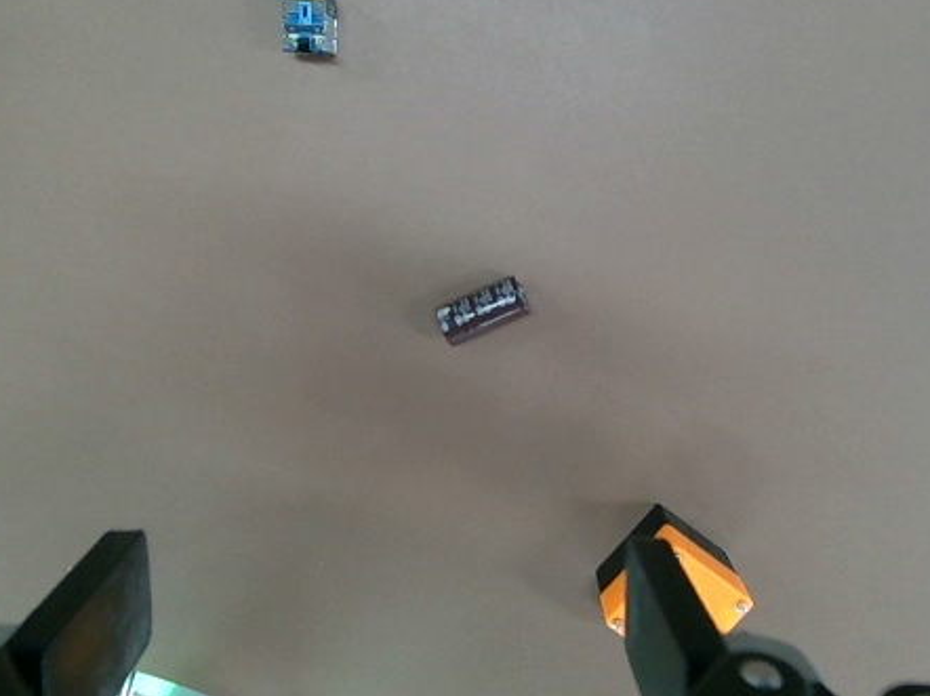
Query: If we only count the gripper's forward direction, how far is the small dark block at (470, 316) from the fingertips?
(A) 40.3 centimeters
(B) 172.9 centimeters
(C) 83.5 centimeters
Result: A
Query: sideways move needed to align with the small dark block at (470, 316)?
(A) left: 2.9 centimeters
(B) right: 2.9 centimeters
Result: B
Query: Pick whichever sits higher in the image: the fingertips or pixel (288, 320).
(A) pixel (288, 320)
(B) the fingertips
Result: A
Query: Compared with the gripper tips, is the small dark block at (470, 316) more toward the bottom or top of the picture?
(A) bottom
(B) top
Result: B
